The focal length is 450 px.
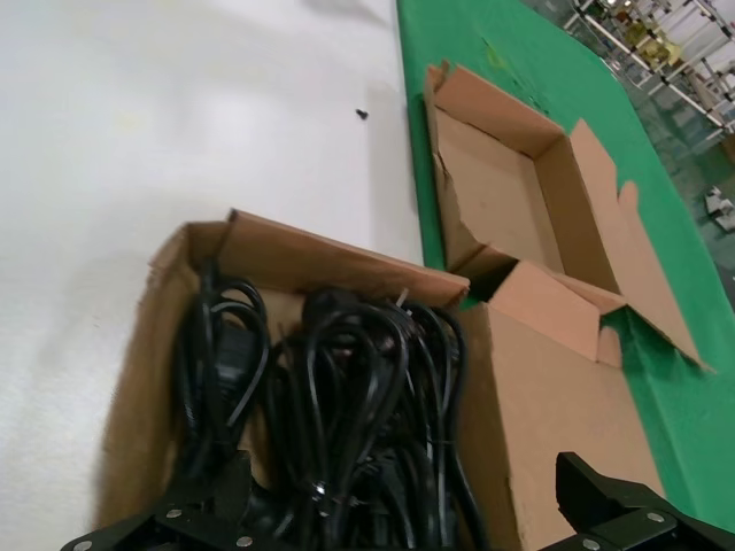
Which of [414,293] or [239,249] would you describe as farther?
[414,293]

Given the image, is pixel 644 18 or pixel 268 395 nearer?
pixel 268 395

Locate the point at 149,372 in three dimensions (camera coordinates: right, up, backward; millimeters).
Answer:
(-106, -46, -216)

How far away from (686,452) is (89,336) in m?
0.535

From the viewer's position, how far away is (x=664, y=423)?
45.2 centimetres

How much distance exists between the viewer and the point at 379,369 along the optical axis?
0.809ft

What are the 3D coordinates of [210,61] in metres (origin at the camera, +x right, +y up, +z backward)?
(-0.135, 0.184, -0.379)

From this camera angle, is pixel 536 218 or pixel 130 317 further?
pixel 536 218

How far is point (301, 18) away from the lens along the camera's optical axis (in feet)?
1.571

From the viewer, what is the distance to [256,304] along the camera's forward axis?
0.262 meters

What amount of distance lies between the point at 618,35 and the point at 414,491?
4.982m

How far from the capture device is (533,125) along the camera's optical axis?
542mm

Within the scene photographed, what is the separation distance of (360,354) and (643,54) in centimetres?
498.2

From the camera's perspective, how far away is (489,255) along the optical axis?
35.6cm

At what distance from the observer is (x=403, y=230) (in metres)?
0.399

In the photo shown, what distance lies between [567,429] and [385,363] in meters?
0.178

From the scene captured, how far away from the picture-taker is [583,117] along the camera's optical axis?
73.8 centimetres

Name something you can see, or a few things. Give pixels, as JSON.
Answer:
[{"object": "cords", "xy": [334, 392]}]
